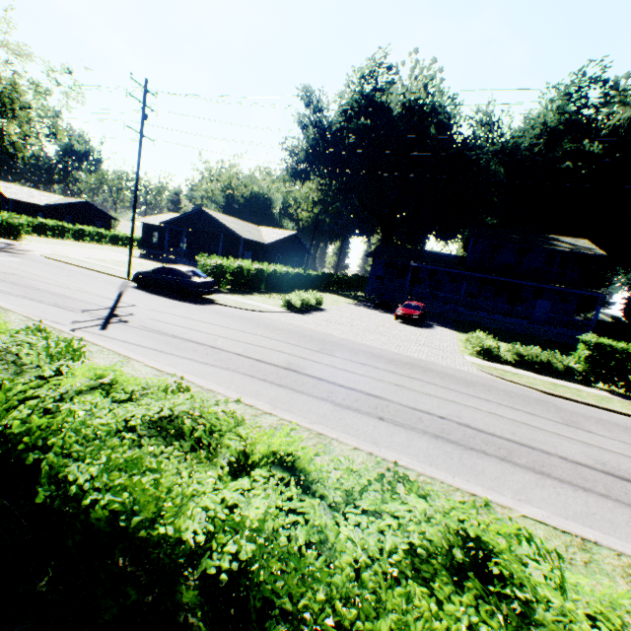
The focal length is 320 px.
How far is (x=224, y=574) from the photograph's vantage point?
1557mm

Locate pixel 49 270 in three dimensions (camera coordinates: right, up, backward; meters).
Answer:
(-15.61, 2.63, -18.53)

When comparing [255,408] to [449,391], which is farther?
[449,391]

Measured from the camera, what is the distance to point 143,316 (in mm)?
12273

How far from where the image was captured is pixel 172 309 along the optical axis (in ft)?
47.7

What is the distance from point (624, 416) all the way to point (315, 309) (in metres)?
16.9

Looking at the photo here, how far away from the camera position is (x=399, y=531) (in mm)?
1822

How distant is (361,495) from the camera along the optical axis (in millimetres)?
2195

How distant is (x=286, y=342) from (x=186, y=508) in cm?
1068

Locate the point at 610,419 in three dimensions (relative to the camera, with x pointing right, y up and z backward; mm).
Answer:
(9849, -3469, -10523)

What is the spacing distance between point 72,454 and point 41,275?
19.5 meters

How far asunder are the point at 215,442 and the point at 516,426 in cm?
878

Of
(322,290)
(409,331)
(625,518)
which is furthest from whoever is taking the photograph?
(322,290)

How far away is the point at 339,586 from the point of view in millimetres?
1498

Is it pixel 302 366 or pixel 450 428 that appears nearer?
pixel 450 428

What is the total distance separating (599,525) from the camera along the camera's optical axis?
504 centimetres

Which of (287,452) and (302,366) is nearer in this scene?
(287,452)

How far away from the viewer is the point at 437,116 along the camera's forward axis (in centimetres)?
5338

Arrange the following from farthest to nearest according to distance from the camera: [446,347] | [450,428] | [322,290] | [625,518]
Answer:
[322,290] > [446,347] > [450,428] > [625,518]

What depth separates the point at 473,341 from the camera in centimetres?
1686

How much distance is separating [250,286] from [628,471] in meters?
25.1

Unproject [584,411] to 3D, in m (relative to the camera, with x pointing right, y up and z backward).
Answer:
(9.23, -3.30, -10.84)

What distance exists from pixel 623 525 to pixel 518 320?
25.8m
